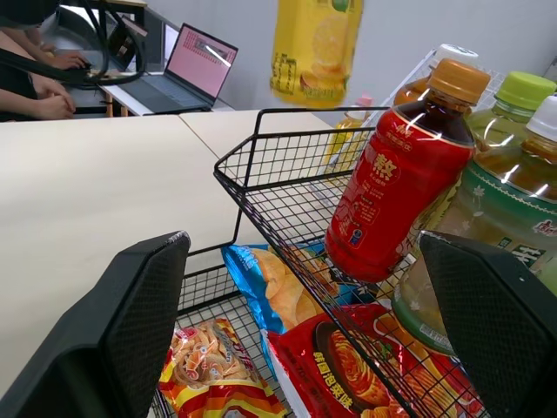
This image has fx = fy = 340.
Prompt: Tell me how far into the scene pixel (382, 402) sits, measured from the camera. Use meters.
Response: Pixel (382, 402) sits about 0.250 m away.

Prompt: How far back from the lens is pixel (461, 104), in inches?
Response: It's roughly 7.2 in from the lens.

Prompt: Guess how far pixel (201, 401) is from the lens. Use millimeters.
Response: I'd estimate 246 mm.

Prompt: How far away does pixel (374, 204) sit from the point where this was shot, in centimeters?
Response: I'd say 21.1 cm.

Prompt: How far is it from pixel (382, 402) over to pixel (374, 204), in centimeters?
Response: 15.3 cm

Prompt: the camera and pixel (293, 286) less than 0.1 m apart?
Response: No.

